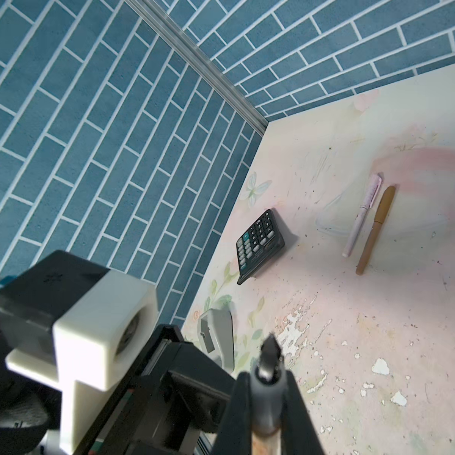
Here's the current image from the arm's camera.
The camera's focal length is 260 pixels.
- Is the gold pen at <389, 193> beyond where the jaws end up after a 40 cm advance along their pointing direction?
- no
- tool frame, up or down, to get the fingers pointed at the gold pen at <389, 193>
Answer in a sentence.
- In the gripper's frame, pointing straight at the gold pen at <389, 193> requires the gripper to move down.
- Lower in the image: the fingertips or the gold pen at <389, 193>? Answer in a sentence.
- In the image, the fingertips appear lower than the gold pen at <389, 193>.
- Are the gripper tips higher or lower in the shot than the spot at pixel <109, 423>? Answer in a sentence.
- In the shot, the gripper tips appear higher than the spot at pixel <109, 423>.
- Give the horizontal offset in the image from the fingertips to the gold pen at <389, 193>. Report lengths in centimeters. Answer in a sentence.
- Measured left/right from the fingertips, the gold pen at <389, 193> sits 20.0 cm to the right.
